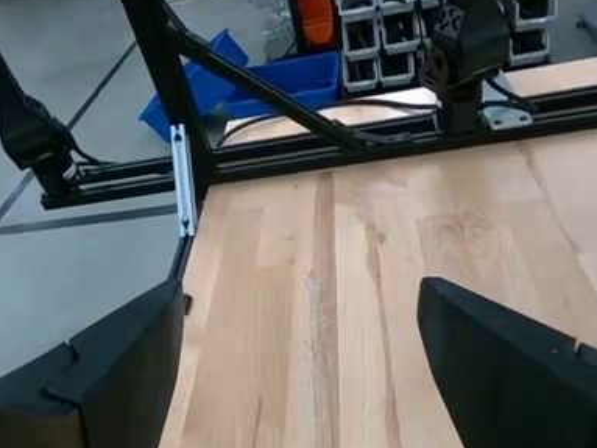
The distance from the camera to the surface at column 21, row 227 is 8ft.
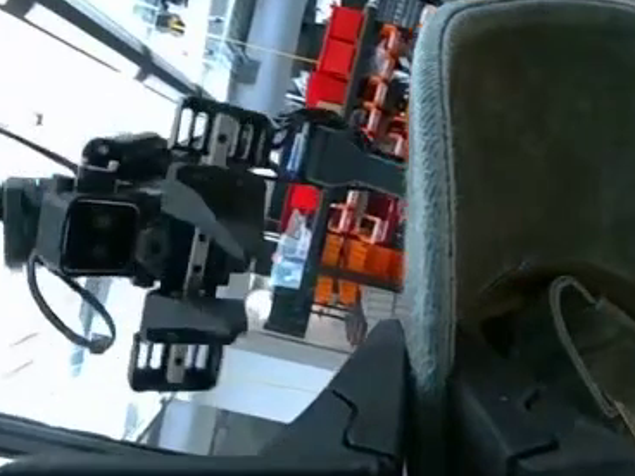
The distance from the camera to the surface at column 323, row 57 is 7ft.
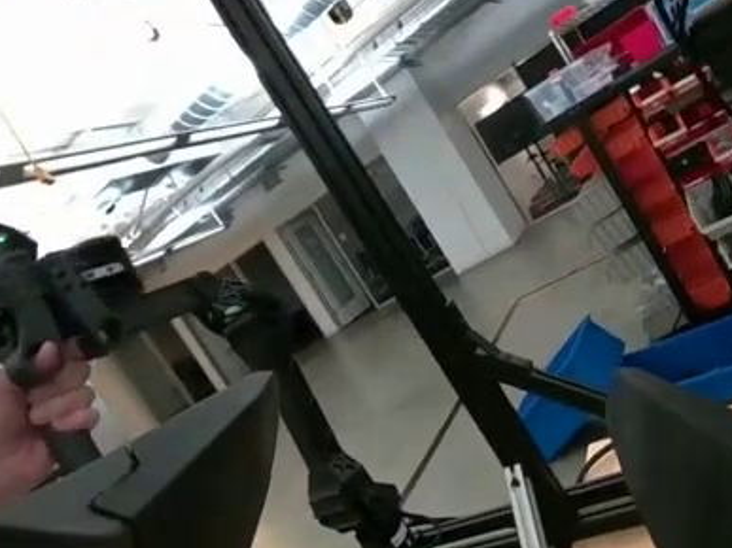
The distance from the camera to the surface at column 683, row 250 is 8ft.
